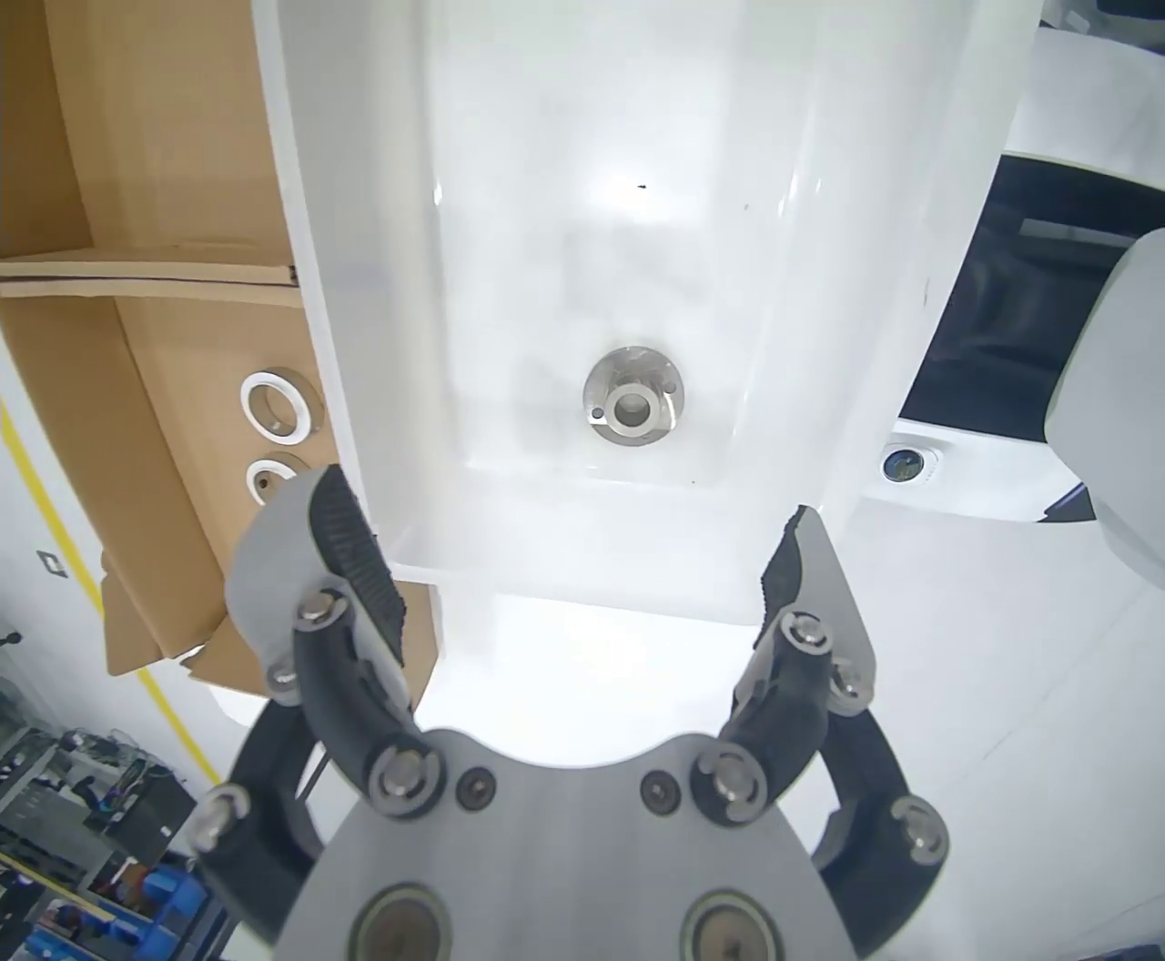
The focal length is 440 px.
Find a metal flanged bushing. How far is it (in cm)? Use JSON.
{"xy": [633, 395], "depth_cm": 23.1}
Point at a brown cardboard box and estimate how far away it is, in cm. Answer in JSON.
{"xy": [147, 278], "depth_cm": 18.9}
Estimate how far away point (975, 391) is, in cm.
53.0
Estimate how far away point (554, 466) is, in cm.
27.7
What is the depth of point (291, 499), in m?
0.096
